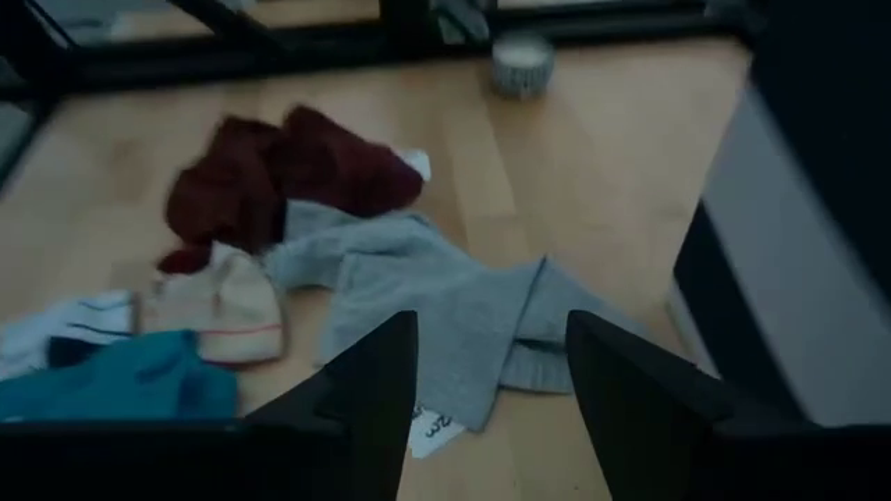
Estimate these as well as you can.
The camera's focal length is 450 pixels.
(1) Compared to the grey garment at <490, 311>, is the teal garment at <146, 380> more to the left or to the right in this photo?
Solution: left
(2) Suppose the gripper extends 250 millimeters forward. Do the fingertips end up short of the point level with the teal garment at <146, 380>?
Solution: no
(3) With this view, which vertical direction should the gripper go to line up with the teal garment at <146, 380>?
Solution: down
